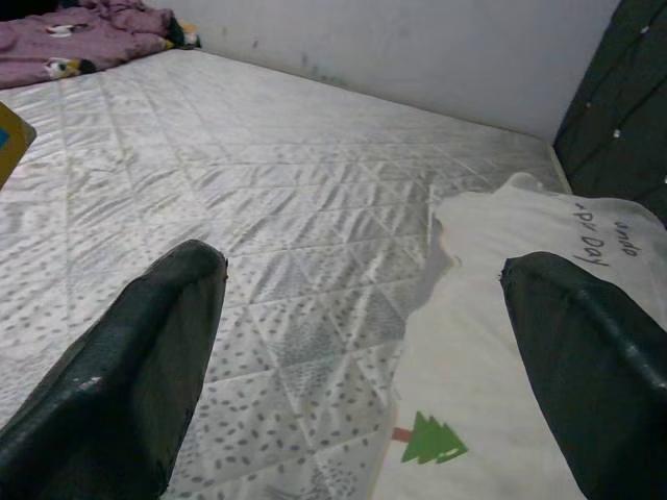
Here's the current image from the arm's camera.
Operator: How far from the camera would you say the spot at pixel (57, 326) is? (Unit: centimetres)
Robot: 45.8 centimetres.
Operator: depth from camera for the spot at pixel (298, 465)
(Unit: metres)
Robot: 0.383 metres.
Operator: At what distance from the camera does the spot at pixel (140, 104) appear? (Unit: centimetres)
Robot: 101.2 centimetres.
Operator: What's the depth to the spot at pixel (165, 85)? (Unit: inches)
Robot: 45.4 inches.
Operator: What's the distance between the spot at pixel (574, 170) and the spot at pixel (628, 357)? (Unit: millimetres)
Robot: 1118 millimetres.
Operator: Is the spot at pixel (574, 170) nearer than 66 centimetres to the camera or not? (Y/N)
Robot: N.
